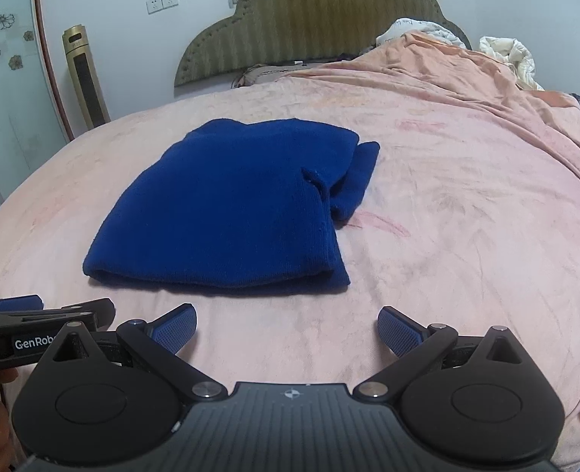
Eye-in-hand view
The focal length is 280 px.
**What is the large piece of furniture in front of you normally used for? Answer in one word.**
Sleeping

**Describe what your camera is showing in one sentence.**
A folded blue cloth lies on a bed with a pale pink sheet, with a dark gripper with blue pads in the foreground and a headboard against the wall behind.

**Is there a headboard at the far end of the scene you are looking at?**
Yes, there is a headboard against the wall at the far end.

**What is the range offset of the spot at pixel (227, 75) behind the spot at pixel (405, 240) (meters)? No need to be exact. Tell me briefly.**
Around 1.19 meters, I think.

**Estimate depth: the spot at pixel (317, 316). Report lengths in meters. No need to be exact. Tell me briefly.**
I'd estimate 0.16 meters.

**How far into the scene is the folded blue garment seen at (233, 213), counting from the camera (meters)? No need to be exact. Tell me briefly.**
Somewhere near 0.20 meters.

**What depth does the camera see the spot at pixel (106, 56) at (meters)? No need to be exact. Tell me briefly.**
Roughly 1.09 meters from the viewpoint.

